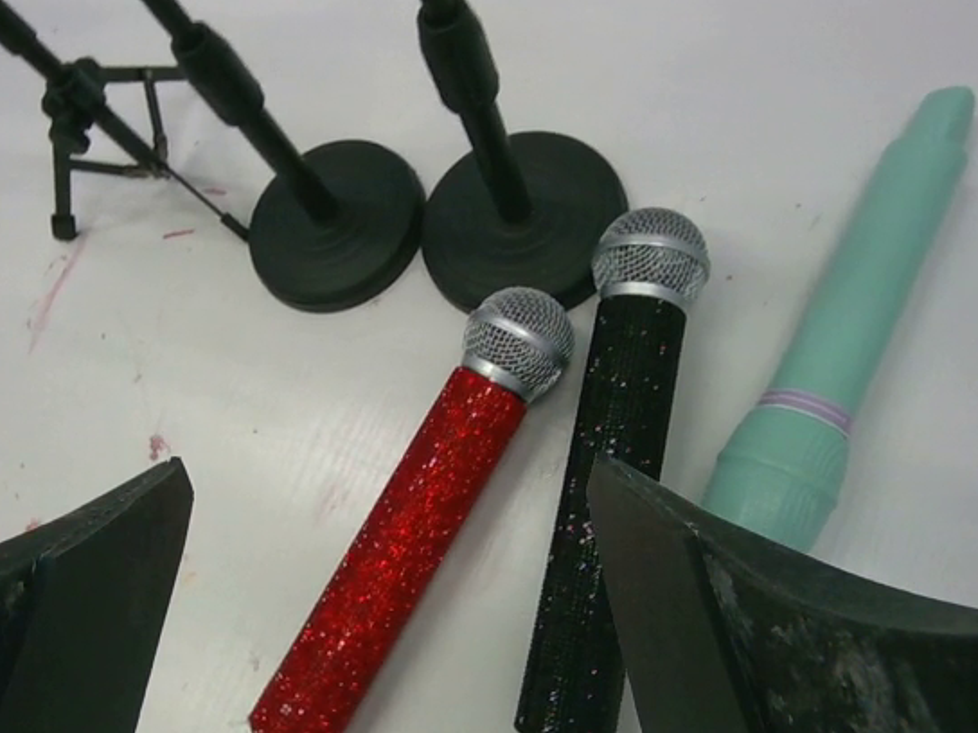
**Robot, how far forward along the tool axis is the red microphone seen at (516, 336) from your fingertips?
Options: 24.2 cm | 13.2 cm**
13.2 cm

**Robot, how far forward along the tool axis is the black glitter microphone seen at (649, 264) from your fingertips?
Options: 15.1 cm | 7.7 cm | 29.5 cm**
15.1 cm

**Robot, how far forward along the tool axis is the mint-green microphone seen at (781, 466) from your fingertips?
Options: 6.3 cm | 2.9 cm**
6.3 cm

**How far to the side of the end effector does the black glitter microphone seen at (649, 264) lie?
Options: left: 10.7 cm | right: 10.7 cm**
right: 10.7 cm

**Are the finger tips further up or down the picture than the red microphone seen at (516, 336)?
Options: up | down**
down

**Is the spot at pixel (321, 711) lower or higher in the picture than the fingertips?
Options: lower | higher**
lower

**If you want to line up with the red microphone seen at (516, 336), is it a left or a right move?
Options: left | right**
right

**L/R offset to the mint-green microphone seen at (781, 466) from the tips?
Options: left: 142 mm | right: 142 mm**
right: 142 mm

